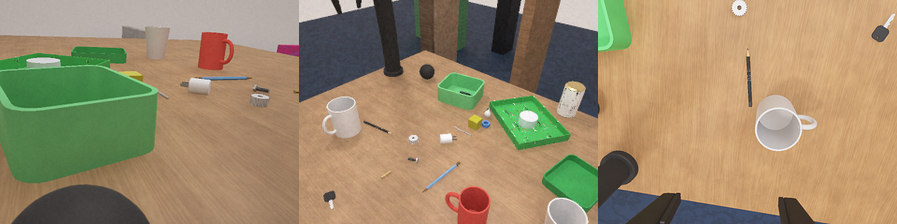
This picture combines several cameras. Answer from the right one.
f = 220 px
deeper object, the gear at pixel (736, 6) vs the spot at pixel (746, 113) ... The spot at pixel (746, 113)
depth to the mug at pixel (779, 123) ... 50 cm
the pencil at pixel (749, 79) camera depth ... 47 cm
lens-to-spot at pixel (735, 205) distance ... 58 cm
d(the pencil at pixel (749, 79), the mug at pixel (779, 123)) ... 12 cm
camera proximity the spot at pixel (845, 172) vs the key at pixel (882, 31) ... The key at pixel (882, 31)
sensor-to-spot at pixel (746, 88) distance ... 49 cm
